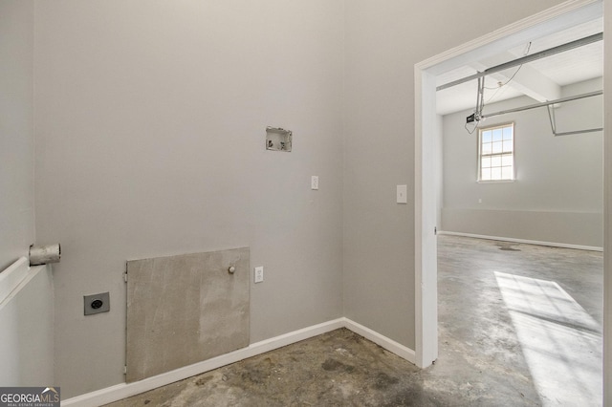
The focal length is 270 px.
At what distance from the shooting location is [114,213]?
1.49 meters

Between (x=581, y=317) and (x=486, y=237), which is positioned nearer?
(x=581, y=317)

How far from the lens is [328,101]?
231cm

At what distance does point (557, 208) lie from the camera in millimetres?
5992

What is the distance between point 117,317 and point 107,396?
421 millimetres

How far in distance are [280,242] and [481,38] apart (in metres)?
1.79

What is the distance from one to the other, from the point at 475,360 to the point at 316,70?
250 centimetres

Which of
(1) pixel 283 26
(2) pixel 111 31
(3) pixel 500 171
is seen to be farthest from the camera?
(3) pixel 500 171

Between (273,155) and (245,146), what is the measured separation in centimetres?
22

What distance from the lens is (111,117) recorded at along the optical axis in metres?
1.48

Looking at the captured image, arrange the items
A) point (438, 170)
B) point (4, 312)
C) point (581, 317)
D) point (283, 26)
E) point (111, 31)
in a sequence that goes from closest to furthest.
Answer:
point (4, 312) → point (111, 31) → point (283, 26) → point (581, 317) → point (438, 170)

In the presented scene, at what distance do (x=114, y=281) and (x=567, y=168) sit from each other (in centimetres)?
807

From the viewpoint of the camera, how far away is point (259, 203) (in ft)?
6.45

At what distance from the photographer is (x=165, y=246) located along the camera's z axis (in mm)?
1633

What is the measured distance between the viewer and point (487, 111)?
7.23 meters

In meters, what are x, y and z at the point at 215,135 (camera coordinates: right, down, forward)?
(-0.61, -0.46, 1.79)

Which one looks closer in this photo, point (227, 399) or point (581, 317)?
point (227, 399)

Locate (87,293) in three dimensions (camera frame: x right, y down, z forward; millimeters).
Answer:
(-1170, 484, 1430)

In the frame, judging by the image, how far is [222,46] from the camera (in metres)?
1.81

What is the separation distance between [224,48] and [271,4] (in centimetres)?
56

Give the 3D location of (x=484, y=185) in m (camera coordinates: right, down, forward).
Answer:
(4.87, -0.48, 7.29)

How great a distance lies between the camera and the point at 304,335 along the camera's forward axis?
2156 mm

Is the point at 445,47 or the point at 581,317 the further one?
the point at 581,317
